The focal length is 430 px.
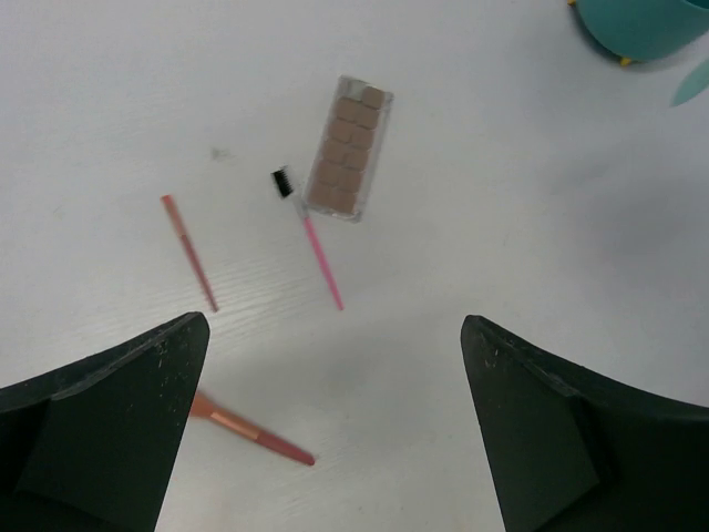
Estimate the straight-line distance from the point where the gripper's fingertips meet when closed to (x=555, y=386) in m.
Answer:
0.08

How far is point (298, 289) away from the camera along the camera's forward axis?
368mm

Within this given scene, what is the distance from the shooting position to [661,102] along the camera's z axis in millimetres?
478

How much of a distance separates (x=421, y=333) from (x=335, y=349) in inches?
3.10

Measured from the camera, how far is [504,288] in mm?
407

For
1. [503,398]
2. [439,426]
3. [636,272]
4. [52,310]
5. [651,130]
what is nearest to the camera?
[503,398]

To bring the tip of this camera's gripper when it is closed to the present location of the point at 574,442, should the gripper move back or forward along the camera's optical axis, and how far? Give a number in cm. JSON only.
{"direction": "back", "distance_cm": 7.4}

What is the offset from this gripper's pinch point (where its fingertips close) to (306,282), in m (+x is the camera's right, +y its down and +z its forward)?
(-0.032, -0.009, 0.221)

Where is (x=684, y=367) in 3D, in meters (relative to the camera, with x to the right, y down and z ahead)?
(0.340, 0.096, 0.436)

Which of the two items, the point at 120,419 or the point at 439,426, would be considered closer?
the point at 120,419

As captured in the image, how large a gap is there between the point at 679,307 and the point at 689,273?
0.04 metres

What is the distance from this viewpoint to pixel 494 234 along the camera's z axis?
413mm

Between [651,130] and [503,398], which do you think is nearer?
[503,398]

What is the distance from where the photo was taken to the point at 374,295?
0.38m

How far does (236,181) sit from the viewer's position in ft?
1.21

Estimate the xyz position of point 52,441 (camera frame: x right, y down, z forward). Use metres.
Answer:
(-0.051, 0.029, 0.073)

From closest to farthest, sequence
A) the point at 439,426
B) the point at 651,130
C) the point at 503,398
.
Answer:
the point at 503,398 → the point at 439,426 → the point at 651,130

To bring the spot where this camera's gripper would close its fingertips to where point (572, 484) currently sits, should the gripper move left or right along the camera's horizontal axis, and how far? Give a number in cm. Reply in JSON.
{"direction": "right", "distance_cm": 4.5}

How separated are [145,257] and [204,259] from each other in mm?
46

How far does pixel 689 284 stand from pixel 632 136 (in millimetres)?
168

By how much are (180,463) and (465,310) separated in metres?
0.27

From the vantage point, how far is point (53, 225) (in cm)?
33.6

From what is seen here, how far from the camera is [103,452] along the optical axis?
8.8cm

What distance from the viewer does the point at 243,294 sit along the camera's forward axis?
0.36 m

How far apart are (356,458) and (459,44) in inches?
16.00

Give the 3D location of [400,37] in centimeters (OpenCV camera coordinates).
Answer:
(5.0, -23.2, 42.3)
